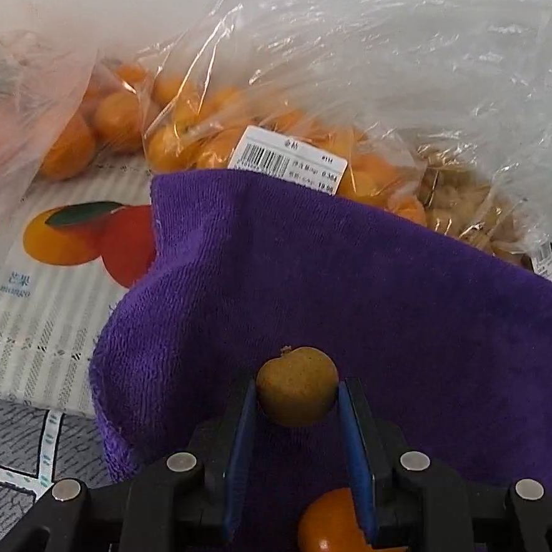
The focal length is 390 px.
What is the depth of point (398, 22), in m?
0.18
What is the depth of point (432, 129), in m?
0.22
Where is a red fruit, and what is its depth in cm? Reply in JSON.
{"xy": [127, 245], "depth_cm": 16.9}
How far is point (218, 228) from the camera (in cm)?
13.9
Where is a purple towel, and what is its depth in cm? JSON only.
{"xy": [494, 369], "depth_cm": 17.9}
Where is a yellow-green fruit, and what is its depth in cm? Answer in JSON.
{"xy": [296, 386], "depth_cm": 12.0}
